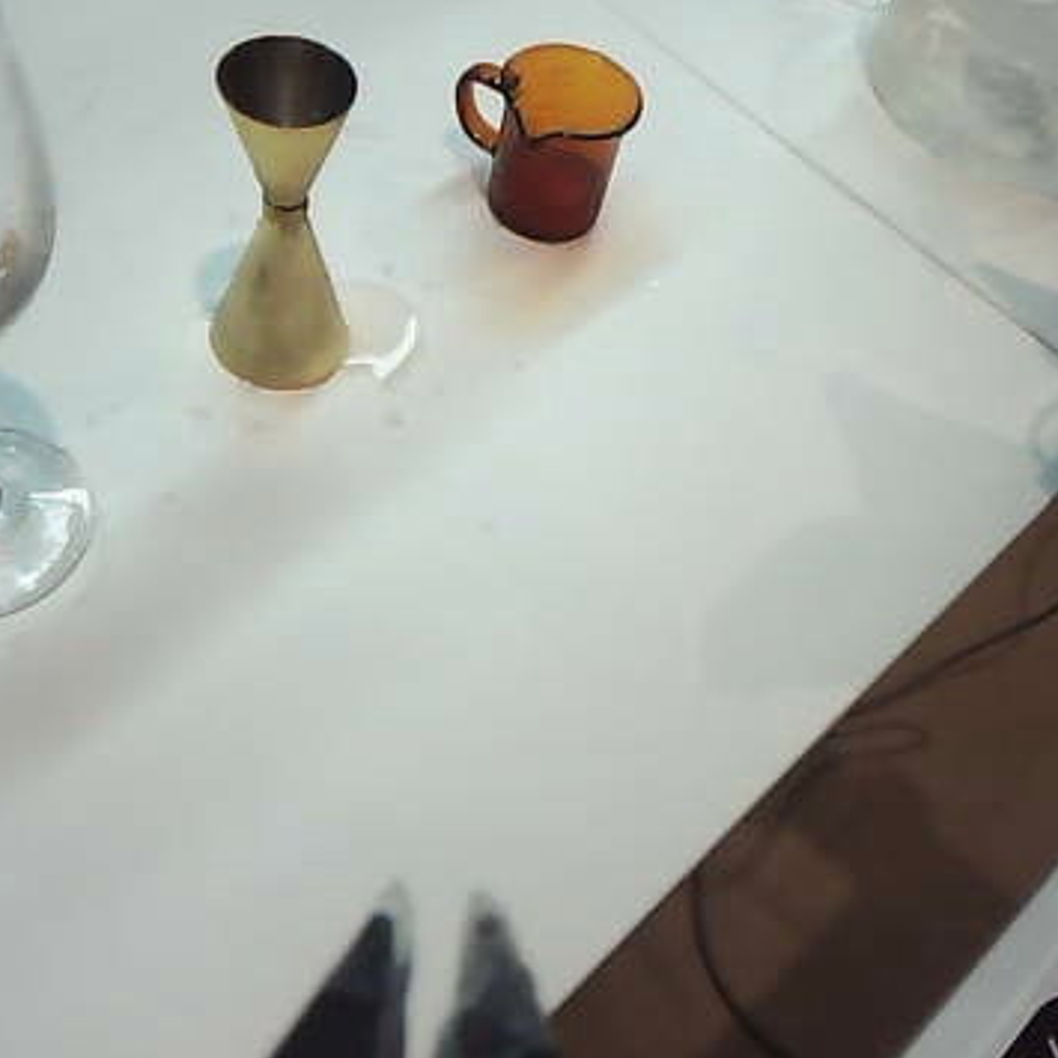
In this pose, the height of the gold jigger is 120 mm.
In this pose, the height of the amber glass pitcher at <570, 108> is 60 mm.
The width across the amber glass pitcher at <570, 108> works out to 63 mm.
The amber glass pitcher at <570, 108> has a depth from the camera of 547 mm.
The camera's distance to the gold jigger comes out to 484 mm.
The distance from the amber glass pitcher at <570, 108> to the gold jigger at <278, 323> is 153 mm.
